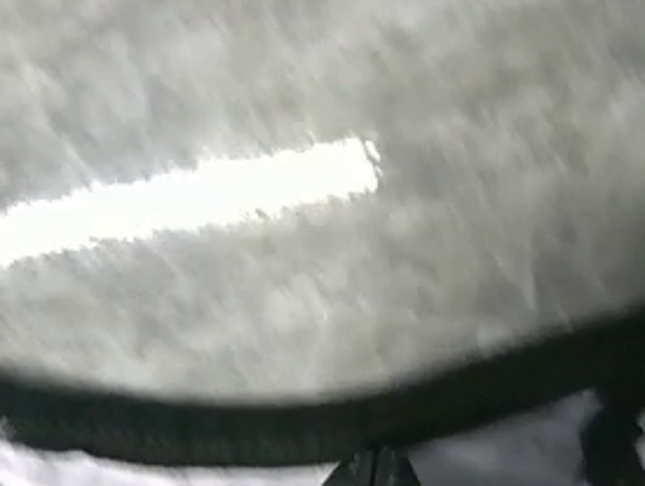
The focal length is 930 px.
From the lens, point <104, 219> is about 153 mm away.
A straight line from point <80, 10> to point <463, 92> would be 60 mm long.
The distance from the camera to point <80, 10> is 149 mm.
Along the camera's viewing axis, point <26, 466> is 163 mm out.
From the lens, point <493, 268> is about 140 mm away.
From the viewpoint of this photo, point <3, 299> is 159 mm away.
The distance between the lens and point <542, 181> is 137 mm.
The camera sees point <463, 92> at a depth of 138 mm.
